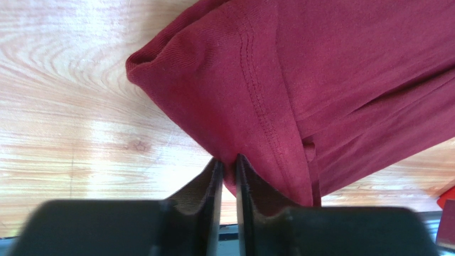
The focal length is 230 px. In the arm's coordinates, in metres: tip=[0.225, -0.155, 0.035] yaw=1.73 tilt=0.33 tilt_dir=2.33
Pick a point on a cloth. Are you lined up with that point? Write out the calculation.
Cloth: pixel (250, 107)
Going straight down, the gripper lands at: (219, 132)
Gap right in the image ≈ 0.019 m
Gap up in the image ≈ 0.027 m
Image right, in the arm's axes = (cos(yaw), sin(yaw)) = (cos(1.73), sin(1.73)) = (-0.159, 0.987)
Image up, in the arm's axes = (-sin(yaw), cos(yaw)) = (-0.987, -0.159)
Move = gap right × image right + gap up × image up = 0.019 × (-0.159, 0.987) + 0.027 × (-0.987, -0.159) = (-0.030, 0.014) m
Target = tip + move = (0.225, -0.155) + (-0.030, 0.014) = (0.195, -0.141) m
Length of the move = √((-0.030)² + 0.014²) = 0.033 m
Lined up (within 0.02 m)? 0.033 ≥ 0.02, so no
